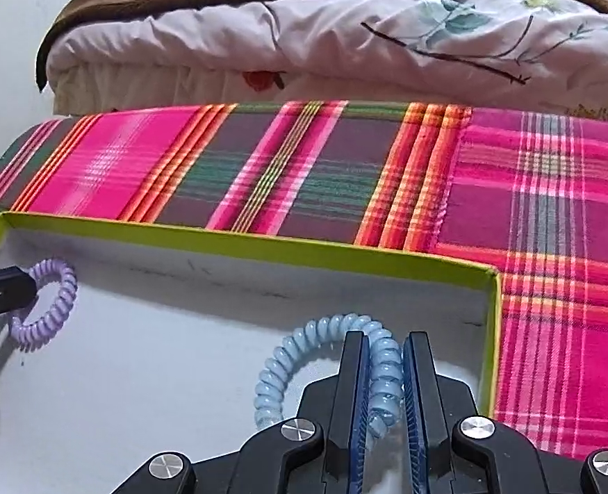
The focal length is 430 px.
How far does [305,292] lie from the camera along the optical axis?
15.4 centimetres

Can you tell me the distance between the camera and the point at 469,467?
6.5 cm

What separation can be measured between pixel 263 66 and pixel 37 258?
393 mm

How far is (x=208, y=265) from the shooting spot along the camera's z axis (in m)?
0.167

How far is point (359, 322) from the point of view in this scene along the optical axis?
0.143 metres

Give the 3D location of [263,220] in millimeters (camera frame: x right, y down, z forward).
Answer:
(-19, -12, 201)

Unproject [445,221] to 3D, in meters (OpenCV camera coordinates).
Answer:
(0.059, -0.011, 0.172)

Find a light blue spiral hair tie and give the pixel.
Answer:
(291, 356)

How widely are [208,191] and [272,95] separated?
0.376m

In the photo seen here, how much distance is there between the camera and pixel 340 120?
0.753ft

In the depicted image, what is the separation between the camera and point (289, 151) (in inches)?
8.89

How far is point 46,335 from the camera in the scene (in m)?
0.190

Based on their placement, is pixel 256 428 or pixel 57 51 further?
pixel 57 51

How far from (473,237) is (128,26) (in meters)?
0.655

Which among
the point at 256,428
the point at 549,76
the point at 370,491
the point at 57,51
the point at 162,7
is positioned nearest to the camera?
the point at 370,491

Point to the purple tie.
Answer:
(51, 303)

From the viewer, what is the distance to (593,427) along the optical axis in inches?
4.18

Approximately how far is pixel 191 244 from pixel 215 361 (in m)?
0.045

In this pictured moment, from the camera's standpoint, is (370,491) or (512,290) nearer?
(370,491)
